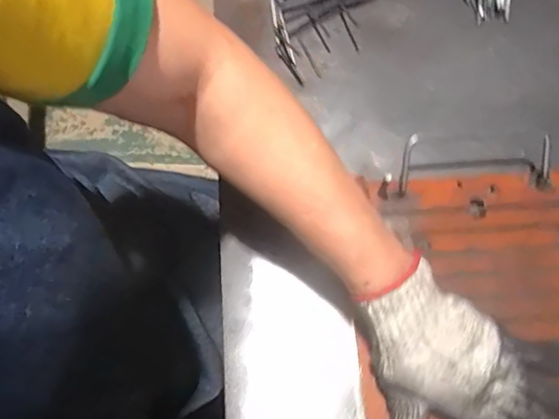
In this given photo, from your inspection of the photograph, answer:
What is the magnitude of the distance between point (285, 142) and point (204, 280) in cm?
26.5

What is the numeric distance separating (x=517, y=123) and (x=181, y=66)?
0.345 m

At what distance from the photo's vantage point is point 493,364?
329 millimetres

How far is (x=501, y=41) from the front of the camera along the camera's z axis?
0.537 m

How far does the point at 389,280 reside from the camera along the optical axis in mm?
326

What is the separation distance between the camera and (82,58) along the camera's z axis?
0.235 metres

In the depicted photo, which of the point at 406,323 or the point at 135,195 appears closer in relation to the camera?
the point at 406,323

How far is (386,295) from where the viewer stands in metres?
0.324

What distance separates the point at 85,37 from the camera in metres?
0.232

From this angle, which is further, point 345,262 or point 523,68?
point 523,68

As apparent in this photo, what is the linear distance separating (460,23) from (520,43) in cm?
6.5

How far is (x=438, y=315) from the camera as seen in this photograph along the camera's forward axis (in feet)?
1.096

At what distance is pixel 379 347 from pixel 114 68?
24.2cm

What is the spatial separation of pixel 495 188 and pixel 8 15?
0.386m

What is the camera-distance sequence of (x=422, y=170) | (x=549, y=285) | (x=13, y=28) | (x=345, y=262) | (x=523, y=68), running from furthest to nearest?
(x=523, y=68), (x=422, y=170), (x=549, y=285), (x=345, y=262), (x=13, y=28)

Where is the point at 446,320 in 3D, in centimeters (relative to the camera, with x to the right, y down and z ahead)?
(11.7, 8.0, 33.5)

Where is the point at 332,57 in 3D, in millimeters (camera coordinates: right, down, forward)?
(54, -150, 519)

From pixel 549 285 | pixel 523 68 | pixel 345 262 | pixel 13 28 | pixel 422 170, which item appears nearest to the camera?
pixel 13 28

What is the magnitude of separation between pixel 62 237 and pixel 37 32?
0.094 m

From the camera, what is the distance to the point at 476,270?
16.04 inches

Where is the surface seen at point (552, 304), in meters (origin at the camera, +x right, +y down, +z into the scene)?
(0.227, 0.081, 0.397)

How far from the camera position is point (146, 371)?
39.5 centimetres
